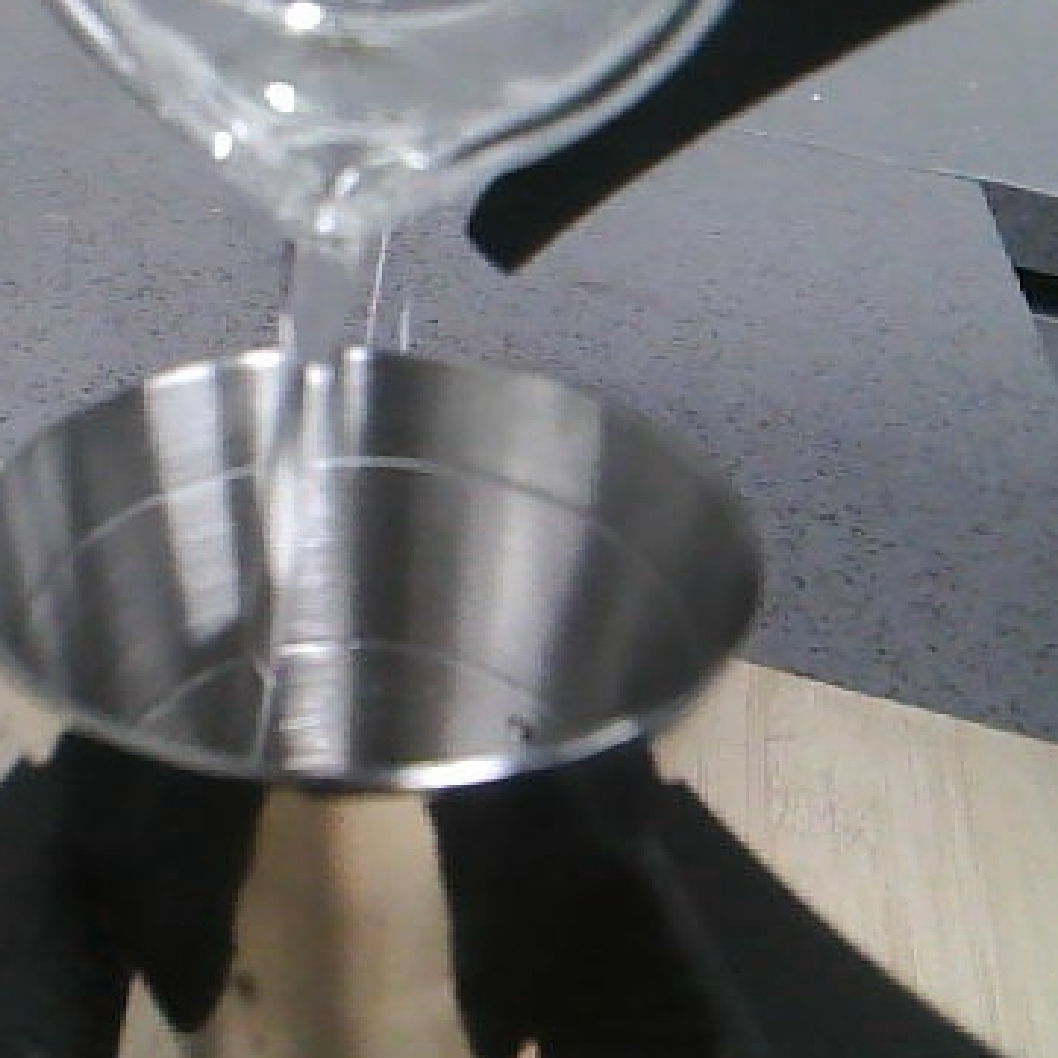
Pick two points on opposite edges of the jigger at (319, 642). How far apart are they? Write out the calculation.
Real span ≈ 4.5 cm
Edges: (144, 976), (466, 364)
Span in the image = √((466 − 144)² + (976 − 364)²) = 692 px
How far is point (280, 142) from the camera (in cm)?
8.8
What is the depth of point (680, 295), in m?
0.537
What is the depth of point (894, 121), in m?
0.784
